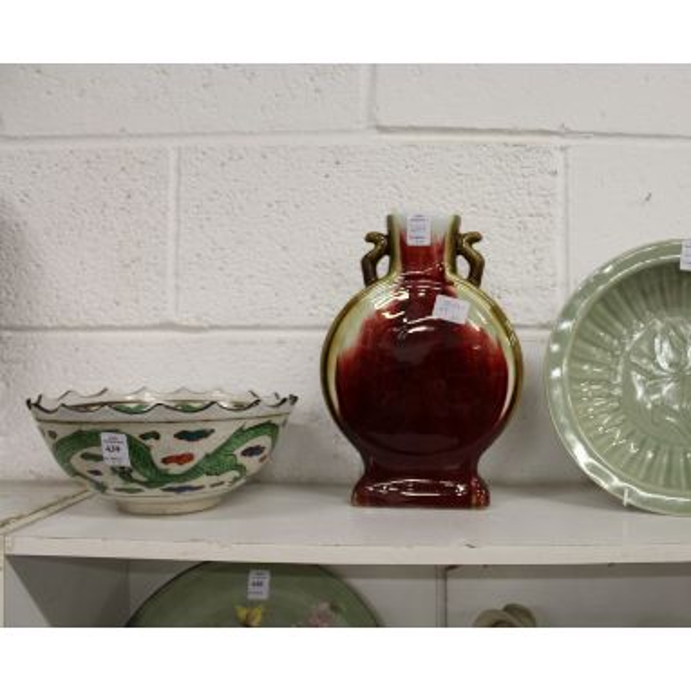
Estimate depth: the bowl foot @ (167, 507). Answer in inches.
36.1 inches

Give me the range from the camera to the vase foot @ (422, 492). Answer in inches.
36.9 inches

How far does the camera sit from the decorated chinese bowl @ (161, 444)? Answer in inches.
33.8 inches

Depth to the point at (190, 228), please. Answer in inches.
42.8 inches

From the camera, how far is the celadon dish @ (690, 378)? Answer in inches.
38.3 inches

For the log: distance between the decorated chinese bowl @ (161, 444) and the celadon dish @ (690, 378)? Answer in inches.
20.7 inches

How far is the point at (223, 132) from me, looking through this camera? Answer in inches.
42.7 inches

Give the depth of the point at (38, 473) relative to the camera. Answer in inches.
42.8 inches

